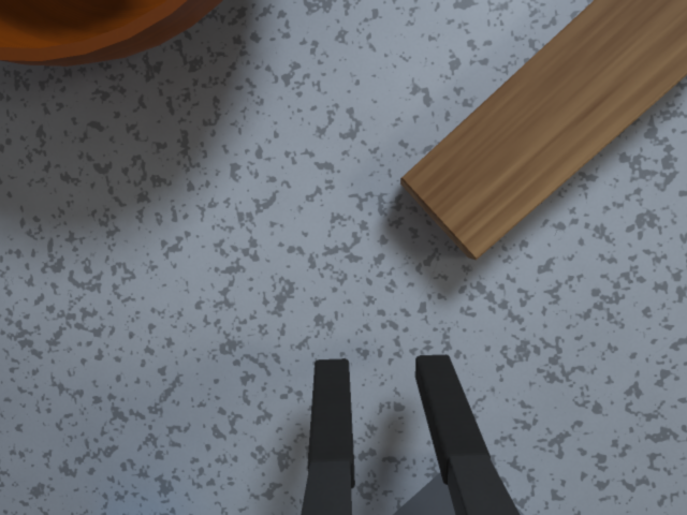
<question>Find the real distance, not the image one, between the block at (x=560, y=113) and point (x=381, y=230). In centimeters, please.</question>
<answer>6.0</answer>
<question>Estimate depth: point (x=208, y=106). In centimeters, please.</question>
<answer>15.7</answer>
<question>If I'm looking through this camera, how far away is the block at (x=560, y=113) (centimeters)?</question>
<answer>13.0</answer>
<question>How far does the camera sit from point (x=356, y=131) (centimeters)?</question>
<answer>15.2</answer>
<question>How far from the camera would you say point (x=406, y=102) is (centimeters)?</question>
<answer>15.0</answer>
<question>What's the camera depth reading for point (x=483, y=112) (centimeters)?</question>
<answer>13.2</answer>
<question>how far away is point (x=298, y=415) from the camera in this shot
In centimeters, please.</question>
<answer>15.8</answer>
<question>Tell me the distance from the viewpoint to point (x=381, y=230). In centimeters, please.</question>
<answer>15.2</answer>
